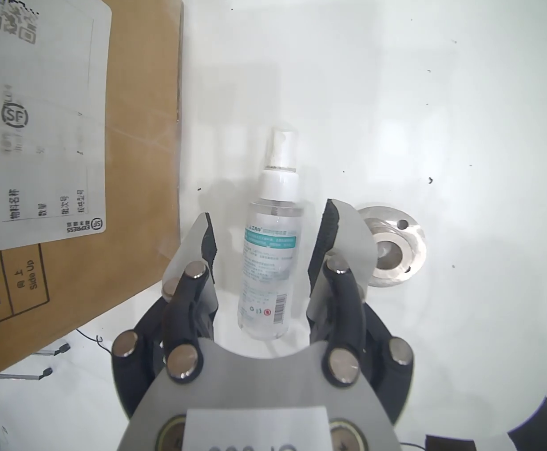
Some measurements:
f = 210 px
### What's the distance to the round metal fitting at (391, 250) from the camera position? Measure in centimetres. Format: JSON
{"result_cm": 13.0}

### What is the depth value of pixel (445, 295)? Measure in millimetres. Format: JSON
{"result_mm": 144}

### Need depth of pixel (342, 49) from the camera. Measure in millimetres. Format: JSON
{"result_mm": 134}

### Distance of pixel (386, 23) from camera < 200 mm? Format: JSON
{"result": true}

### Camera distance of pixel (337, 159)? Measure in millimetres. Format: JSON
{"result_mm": 148}

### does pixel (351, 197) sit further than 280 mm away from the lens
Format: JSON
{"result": false}

